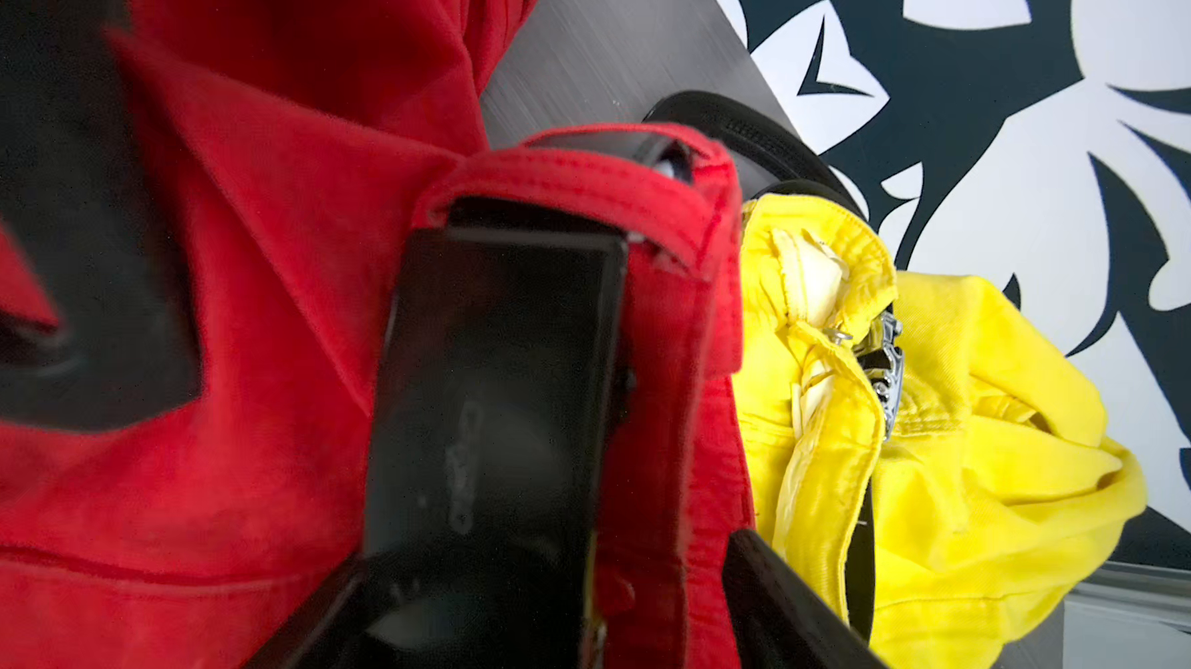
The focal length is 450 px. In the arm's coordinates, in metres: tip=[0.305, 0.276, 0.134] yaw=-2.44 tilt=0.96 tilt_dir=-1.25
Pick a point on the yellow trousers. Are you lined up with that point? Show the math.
Yellow trousers: at (978, 444)
Spot straight below the gripper: (443, 522)
Error right in the image ≈ 0.319 m
Error up in the image ≈ 0.041 m
Image right, in the arm's axes = (cos(yaw), sin(yaw)) = (cos(-2.44), sin(-2.44)) = (-0.764, -0.645)
Image up, in the arm's axes = (-sin(yaw), cos(yaw)) = (0.645, -0.764)
Move = error right * image right + error up * image up = 0.319 * (-0.764, -0.645) + 0.041 * (0.645, -0.764) = (-0.217, -0.237) m
Goal = tip + move = (0.305, 0.276) + (-0.217, -0.237) = (0.088, 0.039) m
Length of the move = sqrt((-0.217)^2 + (-0.237)^2) = 0.321 m
Lined up (within 0.02 m)? 0.321 >= 0.02, so no
